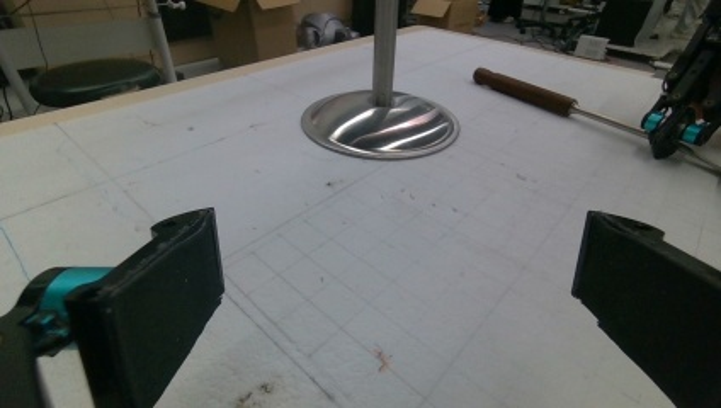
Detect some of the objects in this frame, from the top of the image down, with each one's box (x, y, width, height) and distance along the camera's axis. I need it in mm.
1. cardboard box: [197, 0, 102, 68], 2017 mm
2. round metal stand: [301, 0, 158, 160], 338 mm
3. black round stool: [29, 58, 134, 49], 911 mm
4. wooden handled metal rod: [473, 68, 248, 105], 391 mm

